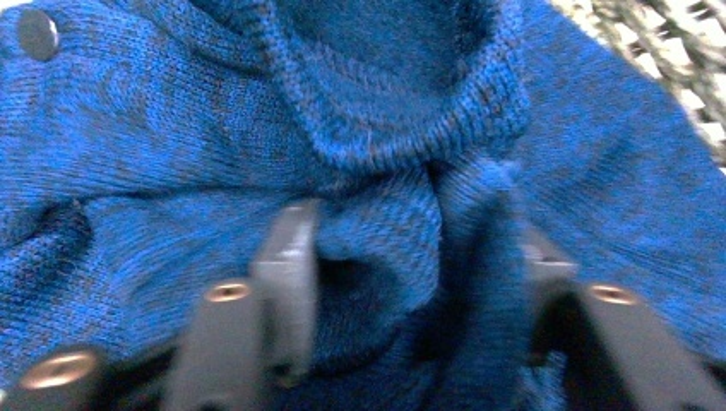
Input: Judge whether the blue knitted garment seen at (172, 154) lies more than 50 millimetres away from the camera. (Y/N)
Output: Y.
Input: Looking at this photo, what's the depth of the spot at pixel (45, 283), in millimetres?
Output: Roughly 92 millimetres.
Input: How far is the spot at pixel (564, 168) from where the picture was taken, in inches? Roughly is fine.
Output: Roughly 4 inches.
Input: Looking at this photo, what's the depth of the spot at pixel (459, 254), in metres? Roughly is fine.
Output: Roughly 0.09 metres.
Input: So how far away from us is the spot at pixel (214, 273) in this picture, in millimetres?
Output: Roughly 89 millimetres.
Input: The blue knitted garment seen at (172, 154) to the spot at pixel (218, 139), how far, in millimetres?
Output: Roughly 11 millimetres.
